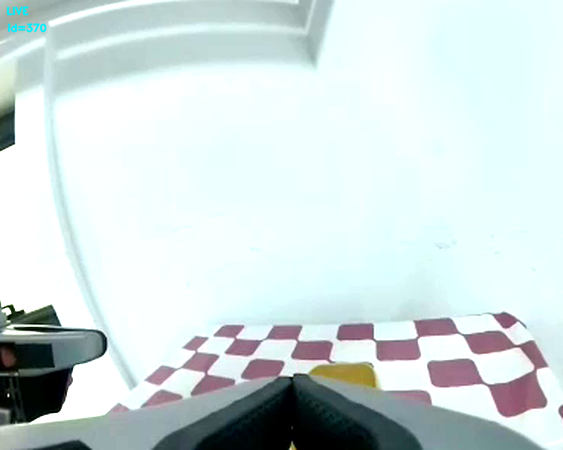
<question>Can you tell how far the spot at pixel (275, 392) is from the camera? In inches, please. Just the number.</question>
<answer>3.1</answer>
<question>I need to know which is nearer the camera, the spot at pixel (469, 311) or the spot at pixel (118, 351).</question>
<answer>spot at pixel (469, 311)</answer>
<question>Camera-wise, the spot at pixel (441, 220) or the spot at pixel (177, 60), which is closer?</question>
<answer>spot at pixel (441, 220)</answer>
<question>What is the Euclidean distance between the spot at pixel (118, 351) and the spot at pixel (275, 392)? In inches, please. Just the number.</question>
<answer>30.5</answer>
